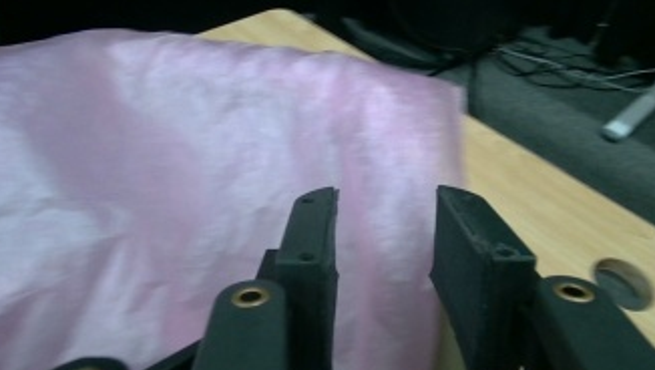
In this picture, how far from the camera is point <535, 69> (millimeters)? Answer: 1781 millimeters
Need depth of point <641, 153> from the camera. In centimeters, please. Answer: 145.0 centimeters
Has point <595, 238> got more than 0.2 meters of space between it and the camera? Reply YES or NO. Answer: YES
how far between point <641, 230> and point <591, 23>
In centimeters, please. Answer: 189.2 centimeters
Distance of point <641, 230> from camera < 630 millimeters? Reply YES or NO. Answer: YES
